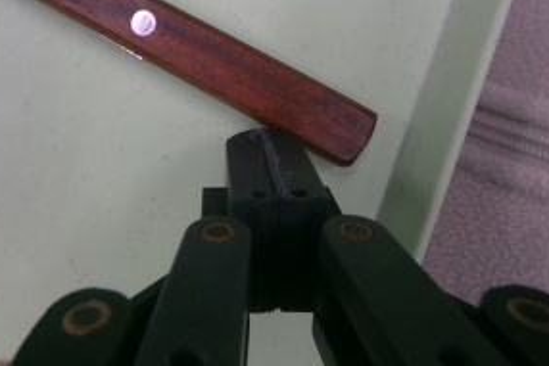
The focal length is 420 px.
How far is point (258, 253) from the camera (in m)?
0.074
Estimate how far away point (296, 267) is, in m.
0.074
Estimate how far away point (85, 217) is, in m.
0.114
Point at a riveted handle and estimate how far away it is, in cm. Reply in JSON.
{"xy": [233, 71], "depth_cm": 10.6}
